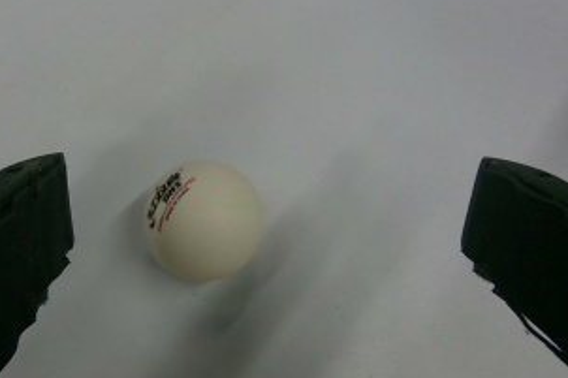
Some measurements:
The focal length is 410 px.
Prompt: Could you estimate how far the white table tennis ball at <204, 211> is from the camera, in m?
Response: 0.121m.

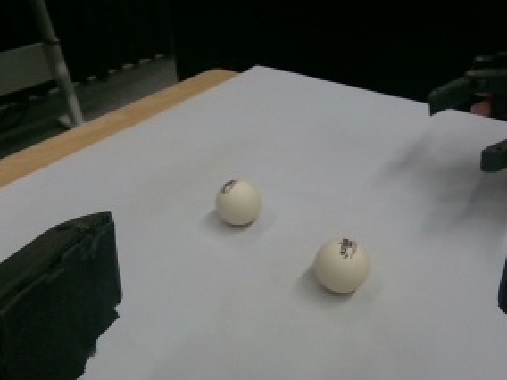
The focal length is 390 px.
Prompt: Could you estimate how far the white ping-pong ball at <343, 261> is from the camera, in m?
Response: 0.268m.

